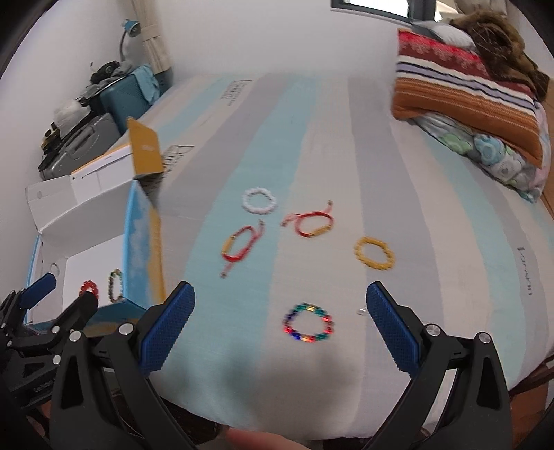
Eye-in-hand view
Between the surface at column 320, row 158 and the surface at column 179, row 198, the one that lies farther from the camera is the surface at column 320, row 158.
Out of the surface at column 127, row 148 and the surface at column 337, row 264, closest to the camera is the surface at column 337, row 264.
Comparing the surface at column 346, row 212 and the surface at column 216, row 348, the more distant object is the surface at column 346, row 212.
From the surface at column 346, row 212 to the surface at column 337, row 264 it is 11.3 cm.
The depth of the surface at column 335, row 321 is 28.0 cm.
